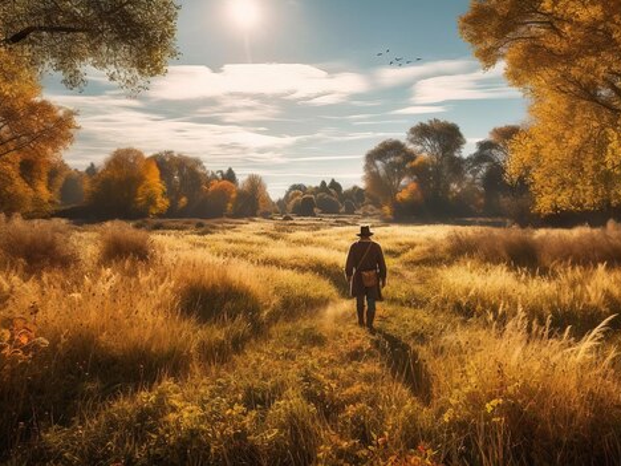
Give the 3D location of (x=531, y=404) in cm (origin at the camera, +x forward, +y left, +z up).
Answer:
(355, -188, -146)

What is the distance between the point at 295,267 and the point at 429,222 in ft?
151

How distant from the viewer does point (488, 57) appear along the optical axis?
16.1 m

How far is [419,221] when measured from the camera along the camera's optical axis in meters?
60.0

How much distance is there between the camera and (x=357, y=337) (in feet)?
24.7

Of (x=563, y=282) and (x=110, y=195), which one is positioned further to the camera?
(x=110, y=195)

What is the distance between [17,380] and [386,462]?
3828 millimetres

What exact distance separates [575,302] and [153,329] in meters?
7.57

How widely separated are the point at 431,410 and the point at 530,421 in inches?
34.0

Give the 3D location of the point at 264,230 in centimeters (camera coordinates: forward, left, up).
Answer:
(3916, 396, 23)

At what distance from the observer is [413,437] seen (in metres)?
3.73

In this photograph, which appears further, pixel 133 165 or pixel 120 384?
pixel 133 165

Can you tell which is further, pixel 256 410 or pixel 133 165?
pixel 133 165

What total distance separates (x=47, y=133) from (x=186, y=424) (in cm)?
2917

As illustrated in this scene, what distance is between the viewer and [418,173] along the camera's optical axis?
60.2 metres

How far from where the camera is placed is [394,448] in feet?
11.7

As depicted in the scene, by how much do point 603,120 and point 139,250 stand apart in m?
16.4

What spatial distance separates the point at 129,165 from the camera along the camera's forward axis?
5464cm

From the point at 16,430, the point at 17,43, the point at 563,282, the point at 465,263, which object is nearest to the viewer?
the point at 16,430

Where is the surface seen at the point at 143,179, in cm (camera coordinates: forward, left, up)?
(5477, 1991, 640)

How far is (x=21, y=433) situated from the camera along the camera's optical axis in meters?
4.23

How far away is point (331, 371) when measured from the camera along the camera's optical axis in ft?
18.1

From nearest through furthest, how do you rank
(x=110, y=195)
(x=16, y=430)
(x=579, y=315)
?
(x=16, y=430) → (x=579, y=315) → (x=110, y=195)
